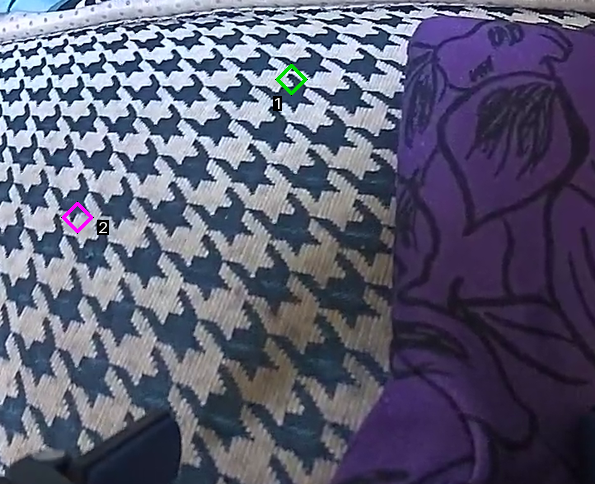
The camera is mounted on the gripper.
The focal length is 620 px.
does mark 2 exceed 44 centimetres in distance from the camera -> no
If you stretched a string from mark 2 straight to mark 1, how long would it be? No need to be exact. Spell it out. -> ten centimetres
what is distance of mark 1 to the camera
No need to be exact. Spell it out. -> twenty-five centimetres
